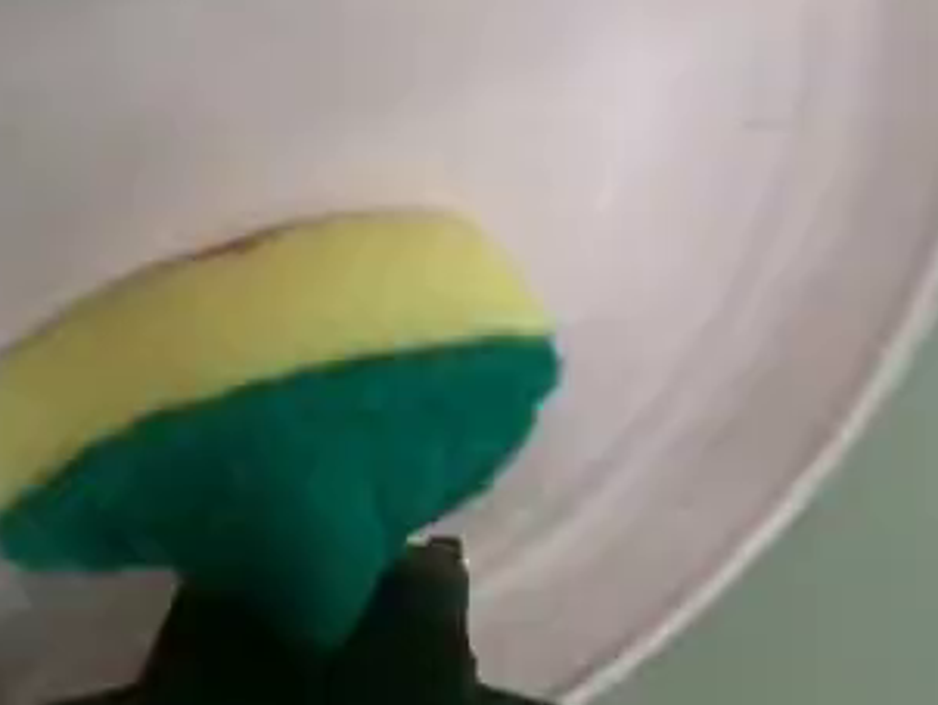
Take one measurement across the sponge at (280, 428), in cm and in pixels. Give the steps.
Actual size ≈ 4.6 cm
Edges: (121, 279), (402, 542)
Size in pixels = sqrt((402 - 121)^2 + (542 - 279)^2) = 385 px
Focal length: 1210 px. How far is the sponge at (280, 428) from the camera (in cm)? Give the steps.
Depth = focal length * actual size / size in pixels = 1210 * 4.6 / 385 = 14.5 cm
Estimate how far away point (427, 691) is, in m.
0.11
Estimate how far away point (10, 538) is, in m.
0.15
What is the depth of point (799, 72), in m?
0.15
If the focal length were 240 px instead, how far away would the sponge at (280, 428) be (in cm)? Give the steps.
Depth = focal length * actual size / size in pixels = 240 * 4.6 / 385 = 2.9 cm
